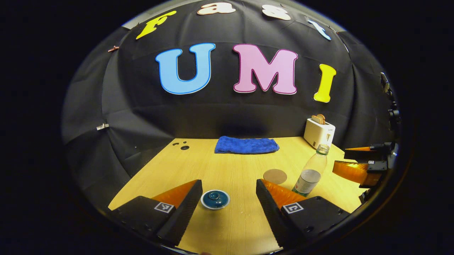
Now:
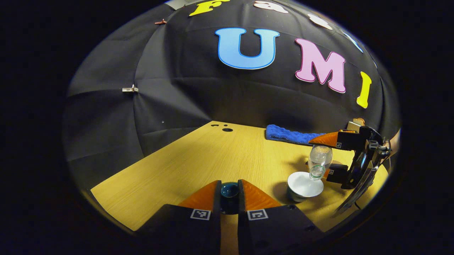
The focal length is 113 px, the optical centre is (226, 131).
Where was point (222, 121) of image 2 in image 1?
[183, 138]
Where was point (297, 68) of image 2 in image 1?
[235, 81]
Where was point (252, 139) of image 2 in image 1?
[202, 154]
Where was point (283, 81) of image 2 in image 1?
[223, 97]
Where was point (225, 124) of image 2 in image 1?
[184, 141]
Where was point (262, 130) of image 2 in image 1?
[215, 143]
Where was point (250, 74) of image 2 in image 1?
[191, 98]
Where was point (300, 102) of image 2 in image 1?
[244, 113]
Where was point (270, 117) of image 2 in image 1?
[221, 130]
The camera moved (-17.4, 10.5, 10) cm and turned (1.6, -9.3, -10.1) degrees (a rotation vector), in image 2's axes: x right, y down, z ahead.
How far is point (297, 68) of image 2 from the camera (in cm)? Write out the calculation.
Same point in image 1: (235, 81)
Lens distortion: too large to triangulate
Depth ≈ 40.3 cm
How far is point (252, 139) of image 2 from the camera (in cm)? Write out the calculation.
Same point in image 1: (202, 154)
Lens distortion: too large to triangulate
Depth ≈ 49.9 cm
